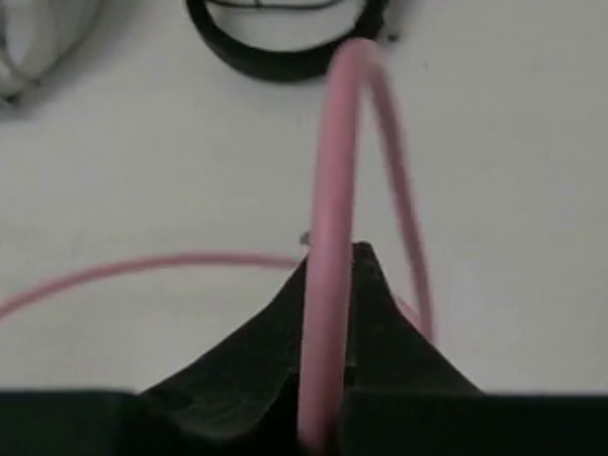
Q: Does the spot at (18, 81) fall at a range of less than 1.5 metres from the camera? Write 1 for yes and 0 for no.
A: 1
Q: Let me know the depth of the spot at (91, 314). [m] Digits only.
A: 0.516
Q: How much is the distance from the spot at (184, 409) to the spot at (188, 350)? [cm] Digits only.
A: 41.8
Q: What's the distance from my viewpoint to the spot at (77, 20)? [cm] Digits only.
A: 60.5
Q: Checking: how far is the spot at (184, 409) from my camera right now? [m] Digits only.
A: 0.074
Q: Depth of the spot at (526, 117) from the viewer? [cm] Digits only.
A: 49.0
